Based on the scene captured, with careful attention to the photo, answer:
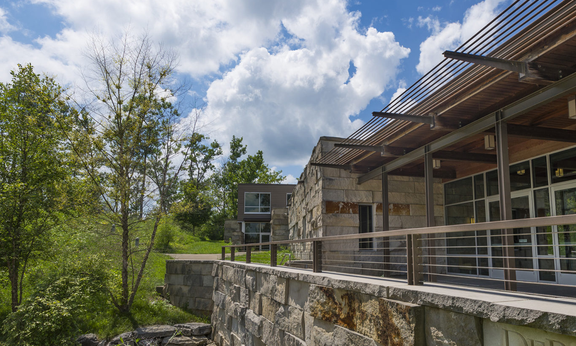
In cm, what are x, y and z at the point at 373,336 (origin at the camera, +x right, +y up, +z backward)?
(85, -161, -375)

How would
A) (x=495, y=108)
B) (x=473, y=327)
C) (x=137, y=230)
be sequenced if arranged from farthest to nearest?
1. (x=137, y=230)
2. (x=495, y=108)
3. (x=473, y=327)

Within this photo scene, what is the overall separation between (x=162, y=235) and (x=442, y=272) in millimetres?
15082

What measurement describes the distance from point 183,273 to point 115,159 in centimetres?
455

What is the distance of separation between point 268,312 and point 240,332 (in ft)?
7.82

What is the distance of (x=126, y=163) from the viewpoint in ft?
45.5

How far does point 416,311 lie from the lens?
10.4 feet

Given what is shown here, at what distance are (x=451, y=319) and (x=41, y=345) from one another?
10.2 metres

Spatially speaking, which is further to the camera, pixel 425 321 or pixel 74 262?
pixel 74 262

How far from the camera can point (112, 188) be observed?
13.9 metres

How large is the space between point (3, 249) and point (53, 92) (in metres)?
5.15

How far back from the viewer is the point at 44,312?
9984mm

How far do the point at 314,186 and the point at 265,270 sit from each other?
3.79 m

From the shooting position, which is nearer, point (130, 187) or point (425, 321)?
point (425, 321)

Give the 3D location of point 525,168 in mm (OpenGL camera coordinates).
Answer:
(5052, 108, -7994)

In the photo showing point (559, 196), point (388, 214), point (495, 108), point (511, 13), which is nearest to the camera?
point (511, 13)

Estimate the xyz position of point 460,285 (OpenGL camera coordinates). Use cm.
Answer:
(186, -120, -404)

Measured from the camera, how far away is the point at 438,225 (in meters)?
10.2

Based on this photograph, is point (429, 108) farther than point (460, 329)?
Yes

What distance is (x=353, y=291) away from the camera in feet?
13.8

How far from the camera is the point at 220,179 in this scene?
43.3m

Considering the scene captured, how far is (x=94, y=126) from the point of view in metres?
14.1

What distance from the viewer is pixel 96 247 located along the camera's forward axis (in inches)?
554
